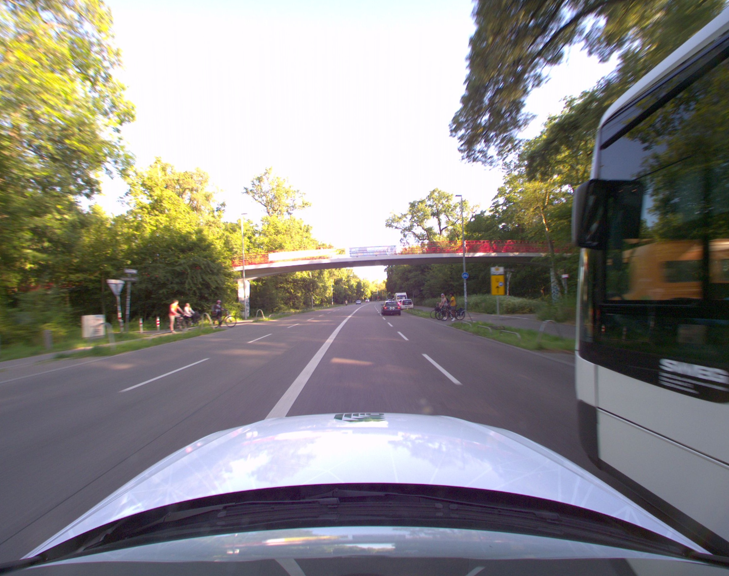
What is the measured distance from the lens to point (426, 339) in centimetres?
1154

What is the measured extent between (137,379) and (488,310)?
23.6 m

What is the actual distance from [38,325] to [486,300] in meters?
29.1

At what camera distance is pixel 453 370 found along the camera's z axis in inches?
255

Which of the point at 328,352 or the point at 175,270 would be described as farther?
the point at 175,270

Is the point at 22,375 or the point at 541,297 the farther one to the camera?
the point at 541,297

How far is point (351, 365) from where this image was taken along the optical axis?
6952 mm

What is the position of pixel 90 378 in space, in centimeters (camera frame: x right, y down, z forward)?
(-575, 188, 622)

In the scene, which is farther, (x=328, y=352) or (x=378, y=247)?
(x=378, y=247)

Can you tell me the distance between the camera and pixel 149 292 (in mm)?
25240

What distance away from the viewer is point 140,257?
24581 millimetres

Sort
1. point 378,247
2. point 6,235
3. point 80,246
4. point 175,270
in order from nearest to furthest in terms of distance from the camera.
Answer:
point 6,235 < point 80,246 < point 175,270 < point 378,247

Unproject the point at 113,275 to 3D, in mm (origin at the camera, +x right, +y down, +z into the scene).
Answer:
(-19380, -988, 23109)

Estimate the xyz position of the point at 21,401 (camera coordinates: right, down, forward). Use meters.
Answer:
(-5.52, 1.81, 4.71)

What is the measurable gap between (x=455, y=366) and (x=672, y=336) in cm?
539

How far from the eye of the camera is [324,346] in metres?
9.86

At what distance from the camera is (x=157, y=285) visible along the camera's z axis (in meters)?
23.7

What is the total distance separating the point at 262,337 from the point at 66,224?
51.1ft

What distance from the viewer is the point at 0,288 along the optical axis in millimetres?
16209

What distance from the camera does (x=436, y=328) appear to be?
1575 cm

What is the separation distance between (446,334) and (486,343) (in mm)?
2641

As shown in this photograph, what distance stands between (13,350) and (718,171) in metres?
17.5

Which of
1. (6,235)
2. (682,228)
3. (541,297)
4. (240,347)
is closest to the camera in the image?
(682,228)
